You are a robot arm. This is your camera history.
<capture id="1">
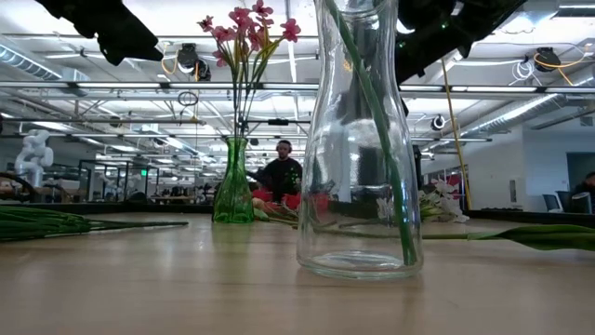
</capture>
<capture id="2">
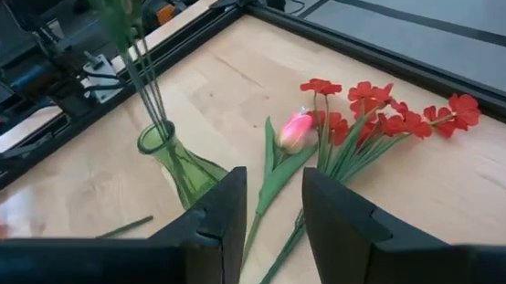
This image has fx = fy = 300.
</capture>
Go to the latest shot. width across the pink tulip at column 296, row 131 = 3 cm
